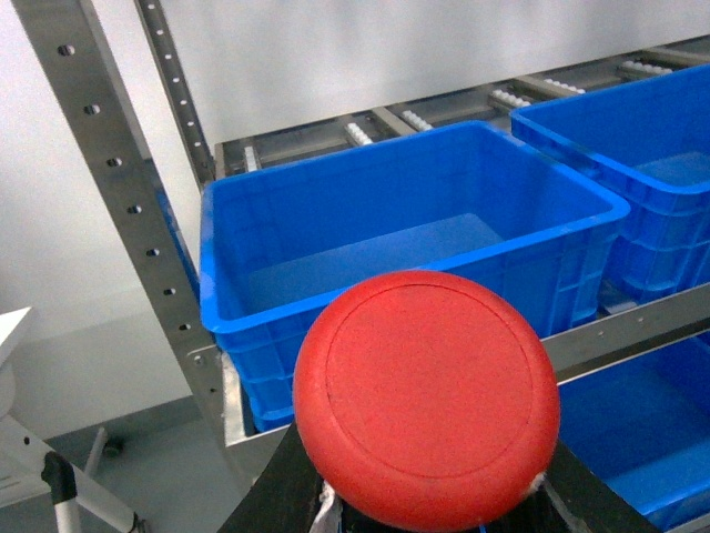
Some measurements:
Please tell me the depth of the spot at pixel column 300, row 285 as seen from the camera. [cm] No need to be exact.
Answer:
65 cm
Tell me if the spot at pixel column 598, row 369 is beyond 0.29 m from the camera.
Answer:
Yep
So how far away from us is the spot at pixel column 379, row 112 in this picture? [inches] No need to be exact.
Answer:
47 in
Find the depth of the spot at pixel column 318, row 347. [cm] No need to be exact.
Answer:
7 cm
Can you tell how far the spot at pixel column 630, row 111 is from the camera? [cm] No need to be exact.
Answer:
73 cm
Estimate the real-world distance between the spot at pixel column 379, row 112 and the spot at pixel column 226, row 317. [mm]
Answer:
923 mm
